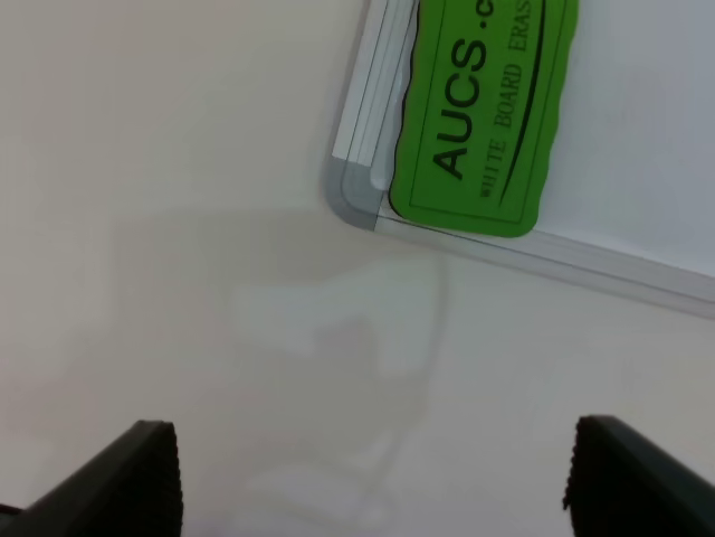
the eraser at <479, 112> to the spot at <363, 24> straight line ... 6 centimeters
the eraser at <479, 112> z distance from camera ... 26 centimeters
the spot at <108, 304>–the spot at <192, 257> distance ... 4 centimeters
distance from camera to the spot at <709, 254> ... 30 centimeters
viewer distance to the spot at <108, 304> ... 29 centimeters
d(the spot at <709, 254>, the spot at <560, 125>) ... 9 centimeters
